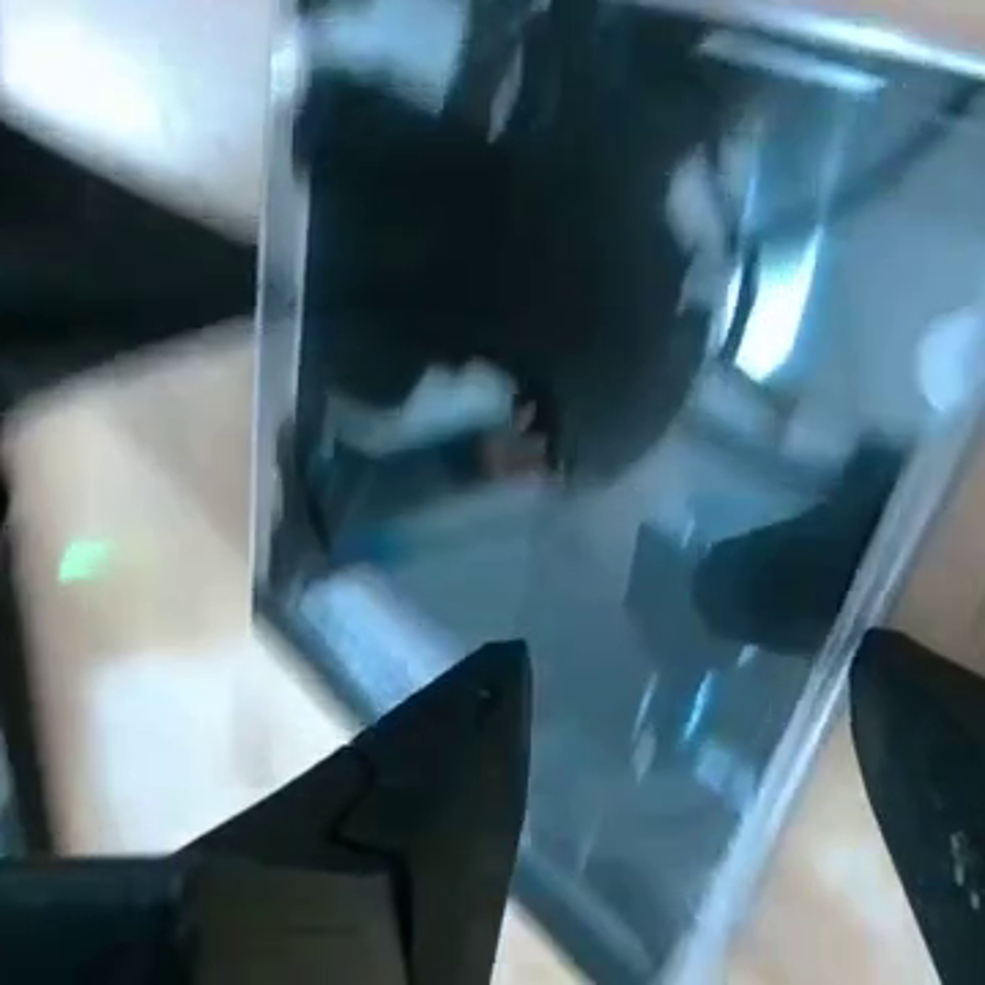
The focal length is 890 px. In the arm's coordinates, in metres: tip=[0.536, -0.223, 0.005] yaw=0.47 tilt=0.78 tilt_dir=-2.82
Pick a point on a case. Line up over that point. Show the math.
Case: at (740, 874)
Where the gripper would land: (685, 656)
Error right in the image ≈ 0.009 m
Error up in the image ≈ -0.027 m
Image right, in the arm's axes = (cos(yaw), sin(yaw)) = (cos(0.47), sin(0.47)) = (0.892, 0.453)
Image up, in the arm's axes = (-sin(yaw), cos(yaw)) = (-0.453, 0.892)
Move = error right × image right + error up × image up = 0.009 × (0.892, 0.453) + (-0.027) × (-0.453, 0.892) = (0.020, -0.020) m
Target = tip + move = (0.536, -0.223) + (0.020, -0.020) = (0.556, -0.243) m
Distance to move = √(0.020² + (-0.020)²) = 0.028 m
Lined up already (within 0.02 m)? 0.028 ≥ 0.02, so no
